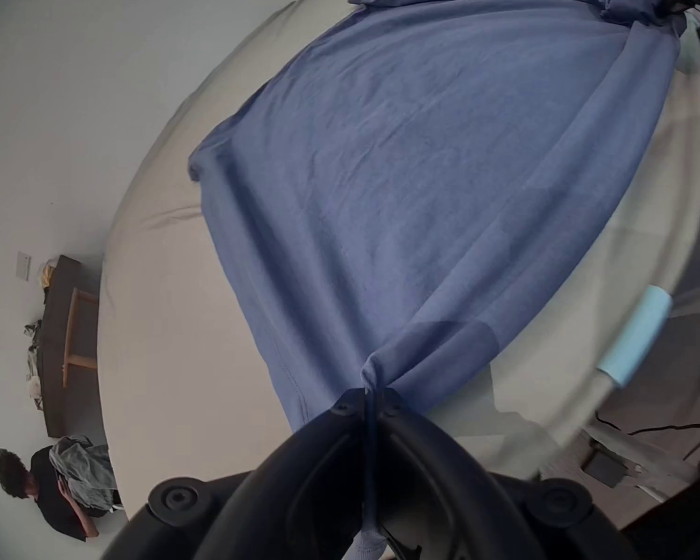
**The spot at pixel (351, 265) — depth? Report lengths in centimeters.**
Around 16.8 cm.

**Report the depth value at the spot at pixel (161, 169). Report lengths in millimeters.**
About 581 mm.

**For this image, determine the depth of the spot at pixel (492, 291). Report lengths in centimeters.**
That's 12.2 cm.

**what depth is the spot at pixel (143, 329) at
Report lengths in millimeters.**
Estimated at 334 mm.

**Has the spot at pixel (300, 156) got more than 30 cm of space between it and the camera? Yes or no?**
No.

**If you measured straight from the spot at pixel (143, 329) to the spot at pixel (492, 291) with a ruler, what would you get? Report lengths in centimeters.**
I'd say 45.6 cm.

